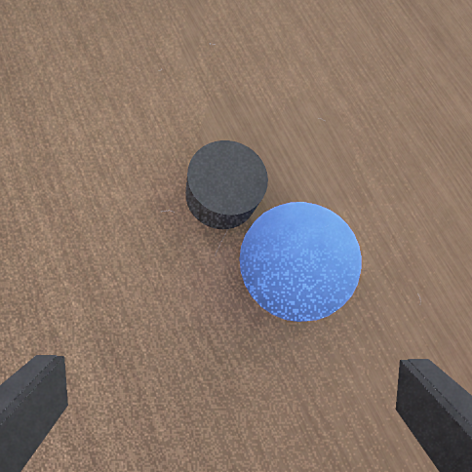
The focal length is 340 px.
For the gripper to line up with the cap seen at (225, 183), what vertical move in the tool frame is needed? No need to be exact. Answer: Target offset 5 cm up.
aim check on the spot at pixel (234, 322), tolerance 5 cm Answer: yes
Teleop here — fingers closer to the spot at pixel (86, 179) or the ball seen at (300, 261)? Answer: closer: the ball seen at (300, 261)
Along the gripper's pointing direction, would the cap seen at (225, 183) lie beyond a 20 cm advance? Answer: no
